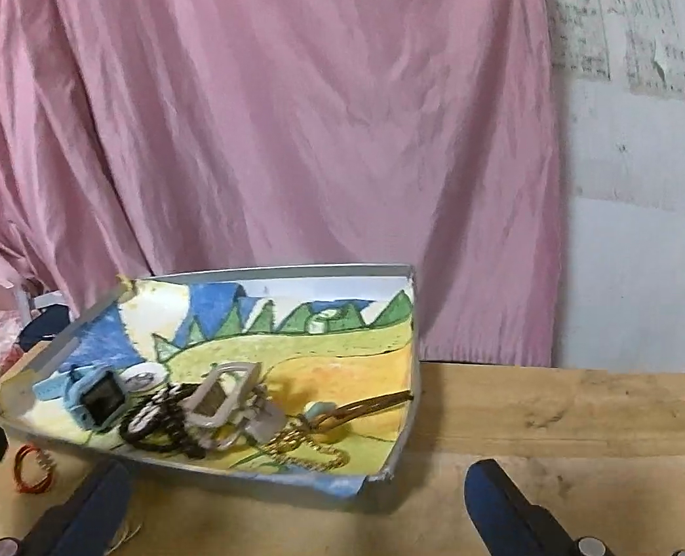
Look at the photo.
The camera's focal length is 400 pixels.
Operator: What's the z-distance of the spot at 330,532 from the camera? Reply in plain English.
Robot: It's 7.0 inches away.
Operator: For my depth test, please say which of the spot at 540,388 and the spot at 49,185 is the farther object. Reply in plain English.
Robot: The farther one is the spot at 49,185.
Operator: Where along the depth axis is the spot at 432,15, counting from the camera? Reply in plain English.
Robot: Its depth is about 22.8 inches.
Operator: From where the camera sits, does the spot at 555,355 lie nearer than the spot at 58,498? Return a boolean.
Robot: false
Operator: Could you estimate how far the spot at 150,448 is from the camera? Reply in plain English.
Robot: The camera is 9.0 inches from the spot at 150,448.
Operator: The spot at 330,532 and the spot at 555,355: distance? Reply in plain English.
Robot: The distance is about 33.4 inches.
